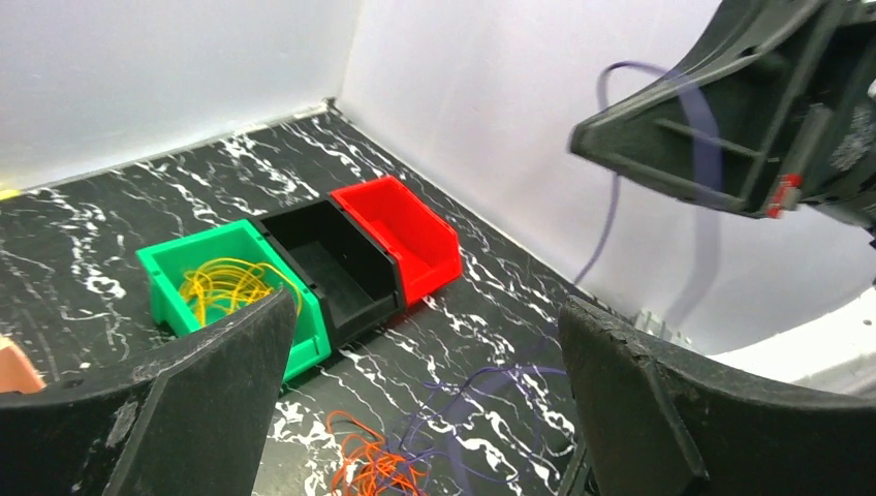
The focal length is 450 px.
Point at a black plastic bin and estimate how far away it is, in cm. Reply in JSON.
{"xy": [339, 260], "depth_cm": 62.1}
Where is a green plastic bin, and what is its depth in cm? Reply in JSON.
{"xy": [175, 257], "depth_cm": 46.1}
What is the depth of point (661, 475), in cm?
8.3
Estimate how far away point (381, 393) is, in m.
0.510
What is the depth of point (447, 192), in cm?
85.3
